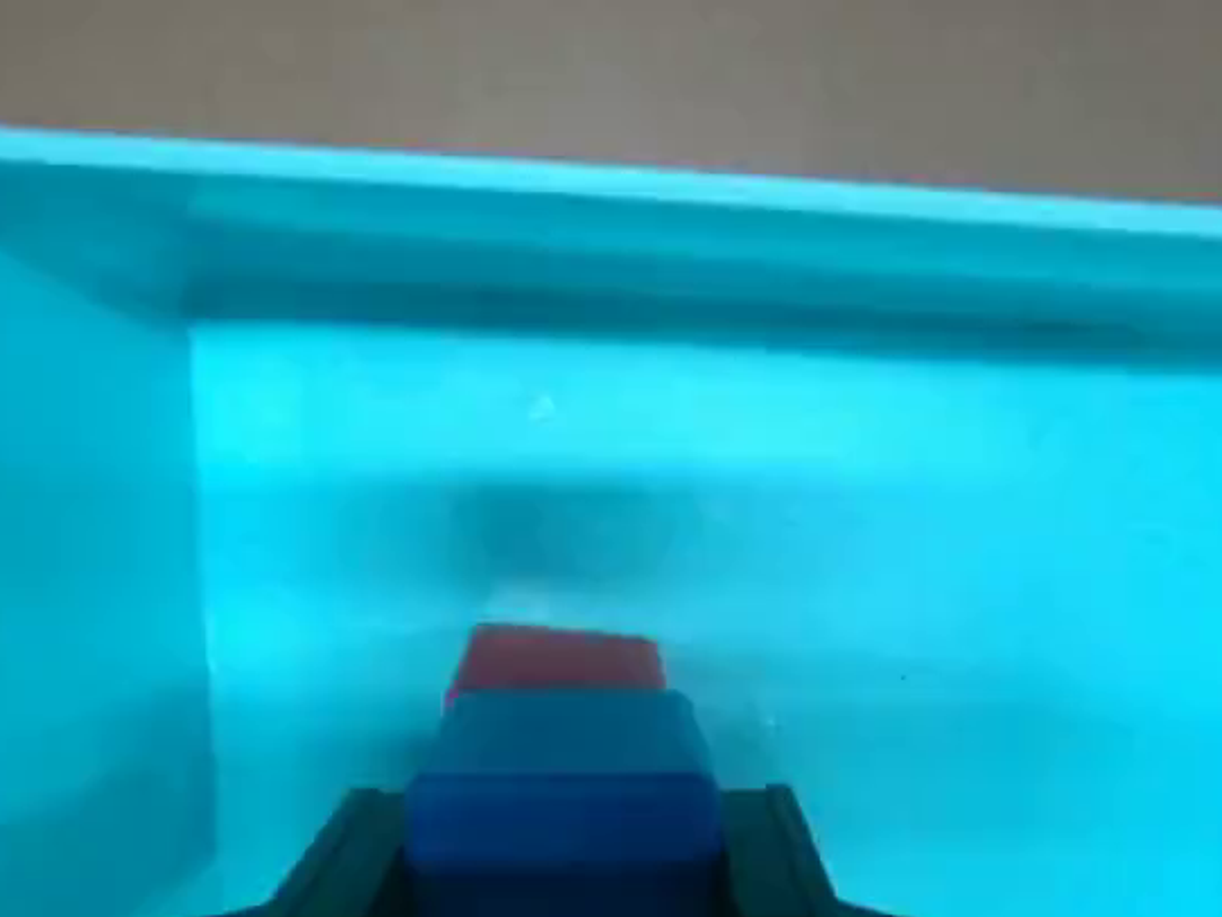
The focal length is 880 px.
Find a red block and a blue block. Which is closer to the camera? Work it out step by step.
Red block: at (559, 660), depth ≈ 20.6 cm
Blue block: at (559, 895), depth ≈ 12.4 cm
Comparison: 12.4 < 20.6
Closer: blue block
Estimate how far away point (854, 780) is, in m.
0.25
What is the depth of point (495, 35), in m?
0.20
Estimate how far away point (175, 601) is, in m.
0.22
